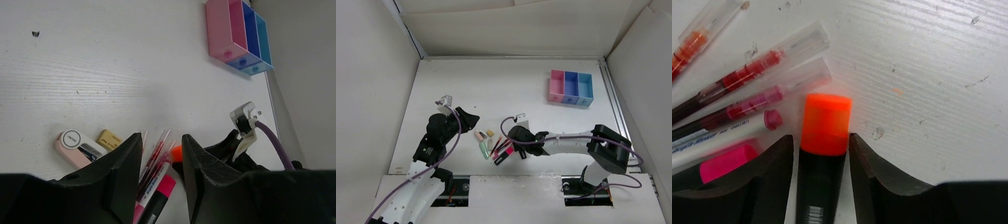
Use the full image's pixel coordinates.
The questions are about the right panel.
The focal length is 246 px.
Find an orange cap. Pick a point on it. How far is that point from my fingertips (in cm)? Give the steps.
Where the fingertips would meet: pixel (821, 139), depth ≈ 14.9 cm
Orange cap: pixel (823, 125), depth ≈ 13.4 cm
Forward = object depth - fingertip depth = 13.4 - 14.9 = -1.5 cm
Right of the fingertips ≈ 0.2 cm
Down from the fingertips ≈ -0.9 cm
Total distance = √(forward² + right² + down²) = √((-1.5)² + 0.2² + (-0.9)²) = 1.8 cm
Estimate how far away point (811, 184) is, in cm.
14.3
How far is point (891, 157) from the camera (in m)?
0.153
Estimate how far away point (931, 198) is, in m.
0.036
